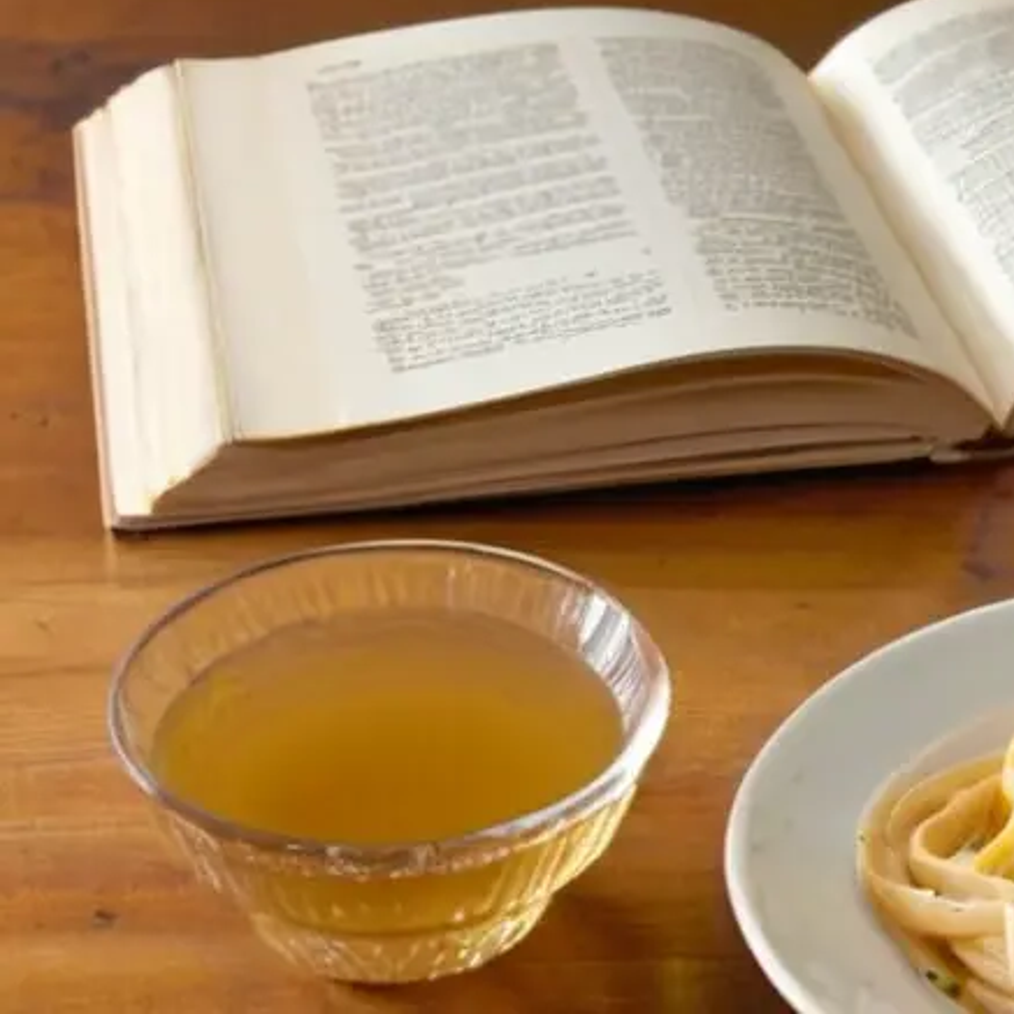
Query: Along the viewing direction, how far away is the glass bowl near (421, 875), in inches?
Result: The glass bowl near (421, 875) sits about 26.4in away.
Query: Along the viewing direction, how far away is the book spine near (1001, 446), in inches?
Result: The book spine near (1001, 446) sits about 35.4in away.
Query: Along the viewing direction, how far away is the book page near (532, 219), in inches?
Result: The book page near (532, 219) sits about 37.2in away.
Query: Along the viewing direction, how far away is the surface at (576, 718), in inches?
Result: The surface at (576, 718) sits about 28.4in away.
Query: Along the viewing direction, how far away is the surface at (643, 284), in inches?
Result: The surface at (643, 284) sits about 35.5in away.
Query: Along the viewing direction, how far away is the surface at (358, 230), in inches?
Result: The surface at (358, 230) sits about 37.1in away.
